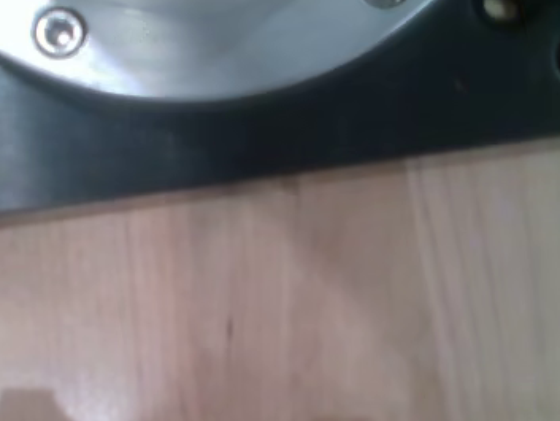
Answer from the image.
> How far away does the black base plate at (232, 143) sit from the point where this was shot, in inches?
It's 6.7 inches away.
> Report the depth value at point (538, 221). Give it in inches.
It's 6.8 inches away.
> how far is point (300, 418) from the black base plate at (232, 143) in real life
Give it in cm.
Looks like 4.9 centimeters.
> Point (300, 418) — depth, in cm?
Around 16.9 centimeters.
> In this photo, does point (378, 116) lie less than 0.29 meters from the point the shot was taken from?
yes
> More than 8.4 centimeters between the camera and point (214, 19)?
yes
